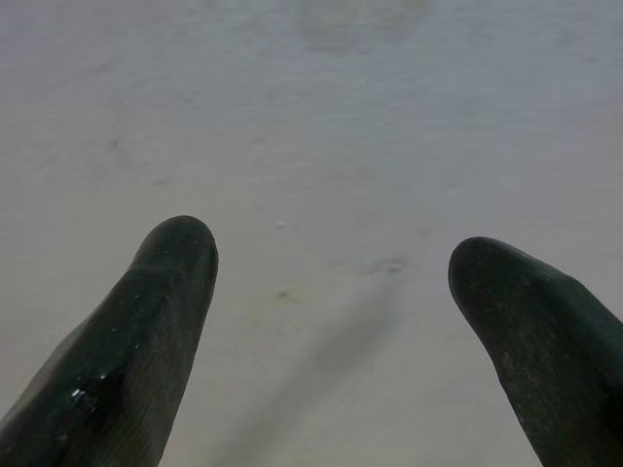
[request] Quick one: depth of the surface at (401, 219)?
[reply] Around 24.8 cm.
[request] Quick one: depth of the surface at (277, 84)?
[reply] Around 19.8 cm.
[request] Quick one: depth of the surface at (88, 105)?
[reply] Around 19.8 cm.
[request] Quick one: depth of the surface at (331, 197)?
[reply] Around 23.6 cm.
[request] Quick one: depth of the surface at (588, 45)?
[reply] Around 19.8 cm.
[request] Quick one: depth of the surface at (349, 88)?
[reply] Around 20.2 cm.
